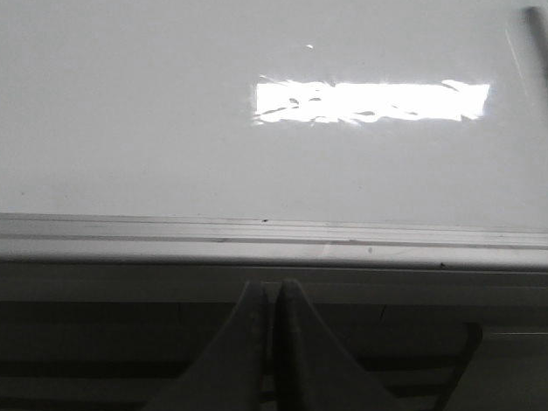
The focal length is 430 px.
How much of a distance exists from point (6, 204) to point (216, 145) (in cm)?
9.3

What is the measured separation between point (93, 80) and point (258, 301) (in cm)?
16.2

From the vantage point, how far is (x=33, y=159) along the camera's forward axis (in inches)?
7.71

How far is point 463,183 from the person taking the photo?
0.22 m

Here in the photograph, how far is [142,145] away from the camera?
203 millimetres

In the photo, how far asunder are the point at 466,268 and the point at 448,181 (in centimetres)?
5.5

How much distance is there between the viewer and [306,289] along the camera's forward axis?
0.588 feet

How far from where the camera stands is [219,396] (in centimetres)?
6.5

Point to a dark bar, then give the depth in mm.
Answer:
[537, 40], 248 mm

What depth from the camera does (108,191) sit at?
193mm

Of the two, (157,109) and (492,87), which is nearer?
(157,109)

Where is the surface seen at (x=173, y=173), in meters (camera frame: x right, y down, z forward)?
(-0.047, -0.015, 0.200)

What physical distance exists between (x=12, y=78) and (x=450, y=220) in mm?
222

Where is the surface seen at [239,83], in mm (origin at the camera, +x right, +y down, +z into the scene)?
(-18, -62, 218)

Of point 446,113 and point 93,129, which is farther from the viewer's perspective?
point 446,113

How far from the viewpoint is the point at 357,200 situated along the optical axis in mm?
211

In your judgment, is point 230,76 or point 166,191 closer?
point 166,191

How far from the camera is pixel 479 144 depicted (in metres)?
0.23
